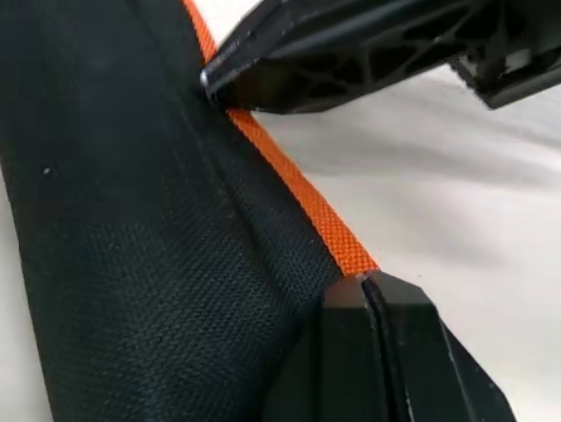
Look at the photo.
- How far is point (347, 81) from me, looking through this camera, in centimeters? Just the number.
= 12.9
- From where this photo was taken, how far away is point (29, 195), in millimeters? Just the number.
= 106
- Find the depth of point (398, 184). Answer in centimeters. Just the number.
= 15.0
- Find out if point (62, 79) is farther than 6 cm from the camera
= Yes
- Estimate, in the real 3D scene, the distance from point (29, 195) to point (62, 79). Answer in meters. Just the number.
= 0.032
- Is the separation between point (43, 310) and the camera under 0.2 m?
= Yes
